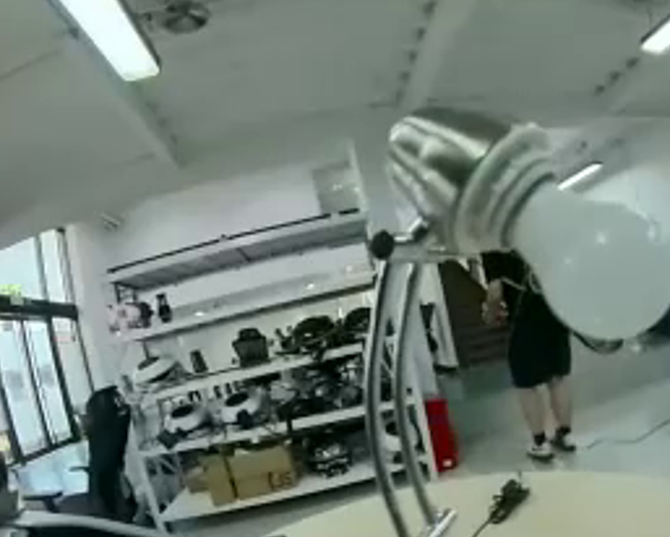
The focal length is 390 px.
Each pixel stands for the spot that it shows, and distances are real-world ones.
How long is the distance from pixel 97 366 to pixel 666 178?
1004.2 centimetres

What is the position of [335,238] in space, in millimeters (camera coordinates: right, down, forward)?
(0, -237, 3111)

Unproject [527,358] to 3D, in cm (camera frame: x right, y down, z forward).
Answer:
(121.3, 53.1, 225.3)

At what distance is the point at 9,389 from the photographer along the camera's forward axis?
195.98 inches

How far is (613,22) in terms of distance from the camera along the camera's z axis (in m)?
2.38

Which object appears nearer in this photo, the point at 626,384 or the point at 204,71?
the point at 204,71

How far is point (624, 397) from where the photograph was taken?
2.85 m

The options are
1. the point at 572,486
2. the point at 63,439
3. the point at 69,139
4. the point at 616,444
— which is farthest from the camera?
the point at 63,439

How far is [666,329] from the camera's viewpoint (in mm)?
3557

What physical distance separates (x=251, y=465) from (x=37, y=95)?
268.4cm

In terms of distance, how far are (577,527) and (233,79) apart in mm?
2915

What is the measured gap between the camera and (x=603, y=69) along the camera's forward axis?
3.00 metres

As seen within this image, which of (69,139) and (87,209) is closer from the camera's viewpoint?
(69,139)

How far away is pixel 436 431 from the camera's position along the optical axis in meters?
2.41

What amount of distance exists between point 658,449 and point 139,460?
11.188 ft

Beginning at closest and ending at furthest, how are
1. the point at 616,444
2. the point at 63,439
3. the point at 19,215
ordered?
1. the point at 616,444
2. the point at 19,215
3. the point at 63,439

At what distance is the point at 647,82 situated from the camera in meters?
2.99

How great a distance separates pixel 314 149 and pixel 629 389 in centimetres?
355.6

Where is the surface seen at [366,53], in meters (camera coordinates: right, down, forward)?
(0.201, -1.482, 2.626)

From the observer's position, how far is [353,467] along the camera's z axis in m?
2.44

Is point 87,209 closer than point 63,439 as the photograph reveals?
Yes

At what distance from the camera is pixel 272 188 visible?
838.6 centimetres

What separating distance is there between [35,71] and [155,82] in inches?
28.38
